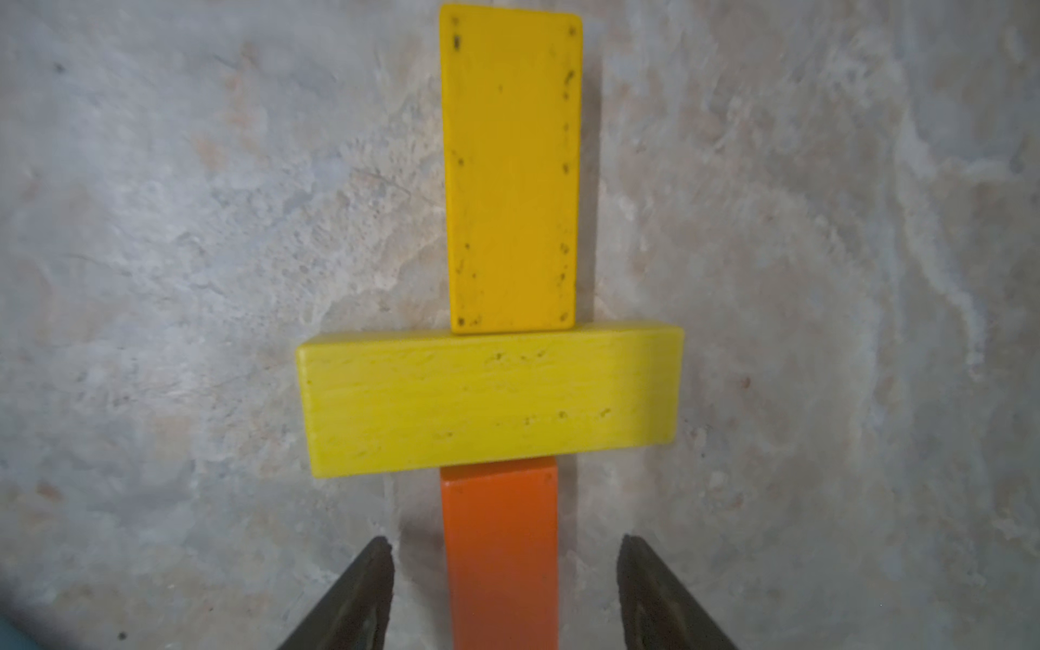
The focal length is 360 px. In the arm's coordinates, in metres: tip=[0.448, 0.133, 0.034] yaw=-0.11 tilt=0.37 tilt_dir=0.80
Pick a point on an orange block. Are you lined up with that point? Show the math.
Orange block: at (500, 540)
Going straight down, the gripper lands at: (506, 552)
Error right in the picture ≈ -0.002 m
Error up in the picture ≈ 0.005 m
Picture right, in the arm's axes = (cos(yaw), sin(yaw)) = (cos(-0.11), sin(-0.11)) = (0.994, -0.110)
Picture up, in the arm's axes = (-sin(yaw), cos(yaw)) = (0.110, 0.994)
Move = error right · picture right + error up · picture up = -0.002 · (0.994, -0.110) + 0.005 · (0.110, 0.994) = (-0.001, 0.005) m
New position = tip + move = (0.448, 0.133) + (-0.001, 0.005) = (0.447, 0.138) m
Distance to move = √((-0.001)² + 0.005²) = 0.005 m
Lined up (within 0.02 m)? 0.005 < 0.02, so yes
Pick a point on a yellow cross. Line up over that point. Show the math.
Yellow cross: at (489, 393)
Going straight down, the gripper lands at: (506, 552)
Error right in the picture ≈ -0.005 m
Error up in the picture ≈ 0.042 m
Picture right, in the arm's axes = (cos(yaw), sin(yaw)) = (cos(-0.11), sin(-0.11)) = (0.994, -0.110)
Picture up, in the arm's axes = (-sin(yaw), cos(yaw)) = (0.110, 0.994)
Move = error right · picture right + error up · picture up = -0.005 · (0.994, -0.110) + 0.042 · (0.110, 0.994) = (0.000, 0.042) m
New position = tip + move = (0.448, 0.133) + (0.000, 0.042) = (0.448, 0.175) m
Distance to move = √(0.000² + 0.042²) = 0.042 m
Already lined up (within 0.02 m)? 0.042 ≥ 0.02, so no
